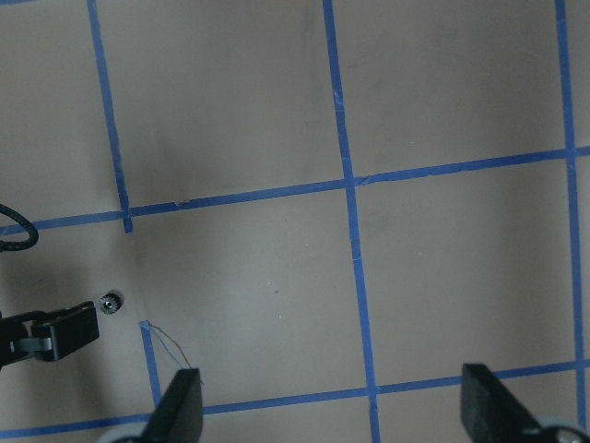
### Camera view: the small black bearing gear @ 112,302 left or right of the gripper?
Left

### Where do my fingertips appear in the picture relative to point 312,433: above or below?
Above

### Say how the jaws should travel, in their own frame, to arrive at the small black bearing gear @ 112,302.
Left by 21.7 cm / down by 6.6 cm / forward by 30.7 cm

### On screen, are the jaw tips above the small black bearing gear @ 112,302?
No

